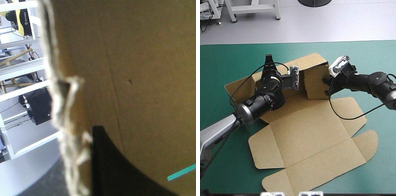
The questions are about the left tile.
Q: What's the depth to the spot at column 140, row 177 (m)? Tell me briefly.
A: About 0.070 m from the camera.
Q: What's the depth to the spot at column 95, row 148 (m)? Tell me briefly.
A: About 0.094 m from the camera.
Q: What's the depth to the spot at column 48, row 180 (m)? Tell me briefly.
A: About 0.067 m from the camera.
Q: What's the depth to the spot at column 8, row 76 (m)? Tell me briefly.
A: About 1.969 m from the camera.
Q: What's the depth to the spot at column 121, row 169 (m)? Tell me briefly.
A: About 0.075 m from the camera.
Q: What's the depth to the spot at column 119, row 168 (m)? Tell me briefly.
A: About 0.076 m from the camera.
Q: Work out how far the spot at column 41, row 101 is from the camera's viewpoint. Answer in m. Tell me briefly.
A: It's 2.314 m away.
